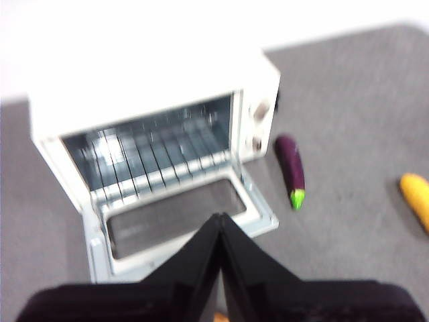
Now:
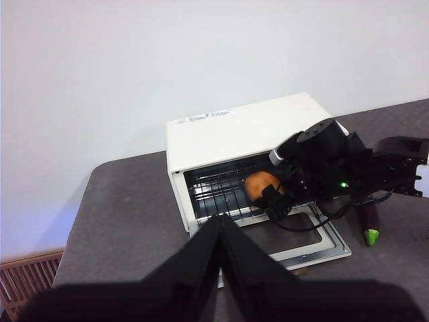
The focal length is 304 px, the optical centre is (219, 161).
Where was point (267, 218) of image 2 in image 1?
[185, 188]
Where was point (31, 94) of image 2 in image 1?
out of view
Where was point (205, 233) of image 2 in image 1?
on the gripper
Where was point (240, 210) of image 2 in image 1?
[149, 179]
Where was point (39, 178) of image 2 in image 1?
out of view
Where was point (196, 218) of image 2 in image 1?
[90, 193]
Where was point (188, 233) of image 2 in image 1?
[81, 214]
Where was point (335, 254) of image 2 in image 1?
[262, 225]
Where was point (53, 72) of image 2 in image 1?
out of view
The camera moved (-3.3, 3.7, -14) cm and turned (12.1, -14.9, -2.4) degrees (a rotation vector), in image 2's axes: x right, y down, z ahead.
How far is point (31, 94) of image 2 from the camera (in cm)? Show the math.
Match in image 1: out of view, so can't triangulate
Depth ≈ 85.9 cm
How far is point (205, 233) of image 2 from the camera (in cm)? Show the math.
Match in image 1: it moves with the camera, so can't triangulate
Depth ≈ 10.8 cm
